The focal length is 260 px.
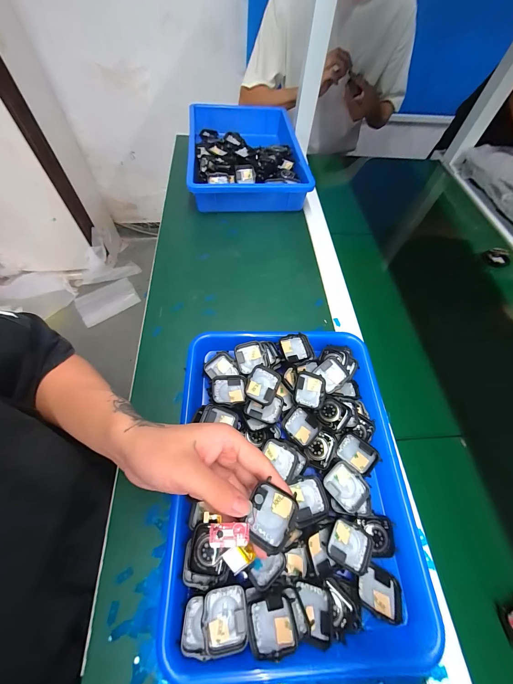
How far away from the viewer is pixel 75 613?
0.885 ft

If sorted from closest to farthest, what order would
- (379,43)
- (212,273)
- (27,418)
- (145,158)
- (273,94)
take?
(27,418) → (212,273) → (379,43) → (273,94) → (145,158)

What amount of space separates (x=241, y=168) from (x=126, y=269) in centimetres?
109.9

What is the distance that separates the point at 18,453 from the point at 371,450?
35.4 centimetres

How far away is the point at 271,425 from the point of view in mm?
302

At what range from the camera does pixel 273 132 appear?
71.3 cm

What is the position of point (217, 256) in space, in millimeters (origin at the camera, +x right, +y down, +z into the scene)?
(-73, -159, 481)

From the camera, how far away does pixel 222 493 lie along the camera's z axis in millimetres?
199

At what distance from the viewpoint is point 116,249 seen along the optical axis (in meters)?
1.46

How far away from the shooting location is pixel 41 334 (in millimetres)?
312

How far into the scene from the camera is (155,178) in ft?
4.16

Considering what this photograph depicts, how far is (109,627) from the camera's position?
0.781 feet

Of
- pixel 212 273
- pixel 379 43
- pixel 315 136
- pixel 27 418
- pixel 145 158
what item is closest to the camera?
pixel 27 418

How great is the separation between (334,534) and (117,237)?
1666 mm

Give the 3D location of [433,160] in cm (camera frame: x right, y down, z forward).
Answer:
(50.2, -51.2, 73.2)

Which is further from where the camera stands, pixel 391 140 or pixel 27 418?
pixel 391 140

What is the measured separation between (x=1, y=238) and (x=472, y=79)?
6.820 ft

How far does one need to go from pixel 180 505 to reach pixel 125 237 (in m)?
1.58

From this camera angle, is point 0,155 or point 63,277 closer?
point 0,155

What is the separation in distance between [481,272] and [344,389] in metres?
0.44

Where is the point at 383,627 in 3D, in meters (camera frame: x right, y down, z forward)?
(0.118, 0.265, 0.240)

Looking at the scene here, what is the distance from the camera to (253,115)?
0.69 meters

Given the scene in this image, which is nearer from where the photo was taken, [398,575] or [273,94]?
[398,575]
